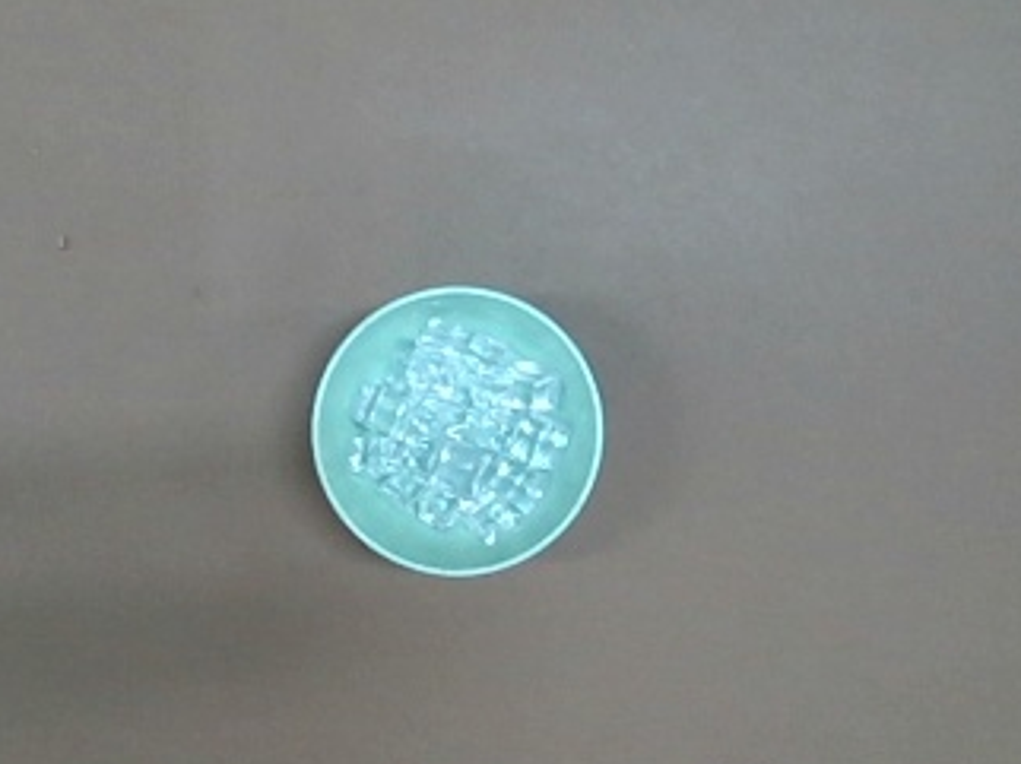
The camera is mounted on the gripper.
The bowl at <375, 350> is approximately 14 centimeters in width.
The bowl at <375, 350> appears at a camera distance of 60 centimeters.
